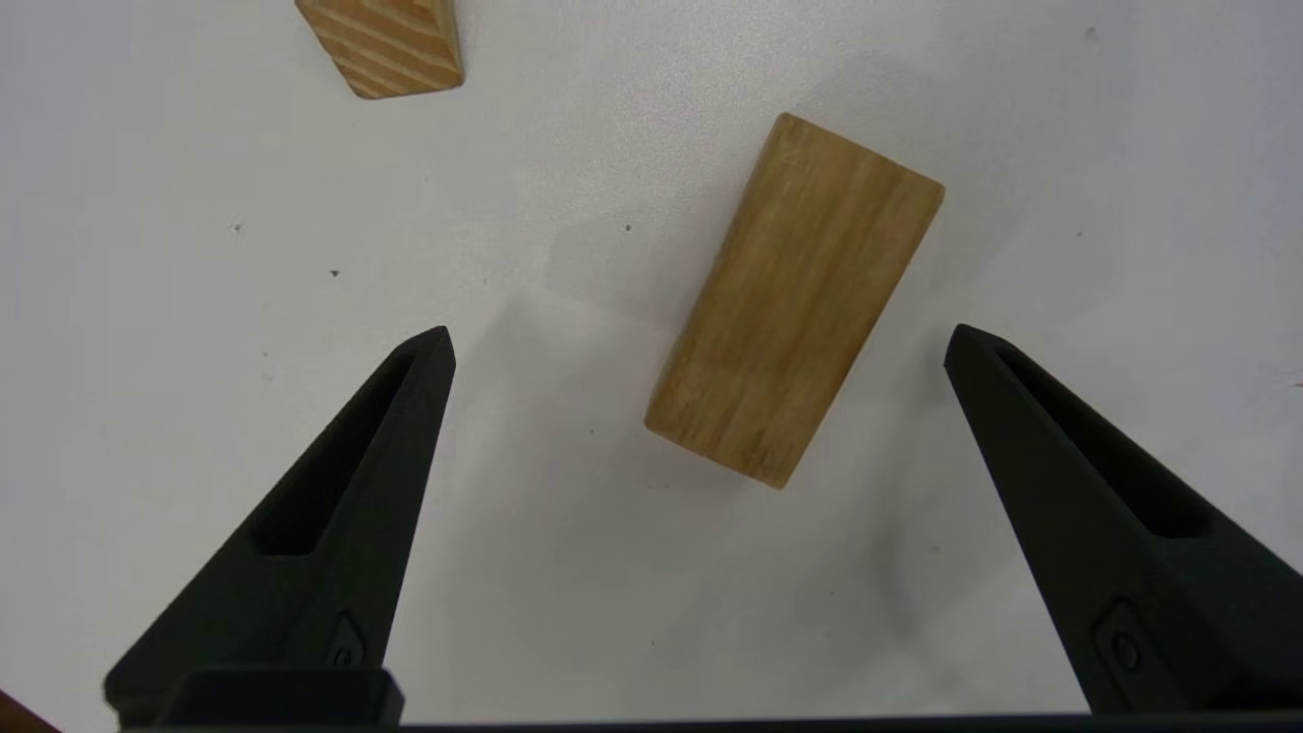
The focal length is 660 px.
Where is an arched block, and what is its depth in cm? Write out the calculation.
Pixel: (796, 300)
Edge pixels: (715, 463), (865, 148)
Apparent size = sqrt((865 - 715)**2 + (463 - 148)**2) = 349 px
Actual size ~ 5.9 cm
Distance from the camera = focal length * actual size / apparent size = 660 * 5.9 / 349 = 11.2 cm
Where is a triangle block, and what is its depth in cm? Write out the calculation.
Pixel: (385, 46)
Edge pixels: (323, 49), (459, 49)
Apparent size = 459 - 323 = 136 px
Actual size ~ 2.7 cm
Distance from the camera = focal length * actual size / apparent size = 660 * 2.7 / 136 = 13.1 cm
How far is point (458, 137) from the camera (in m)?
0.139
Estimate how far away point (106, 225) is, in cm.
15.5
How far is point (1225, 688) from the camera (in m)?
0.061
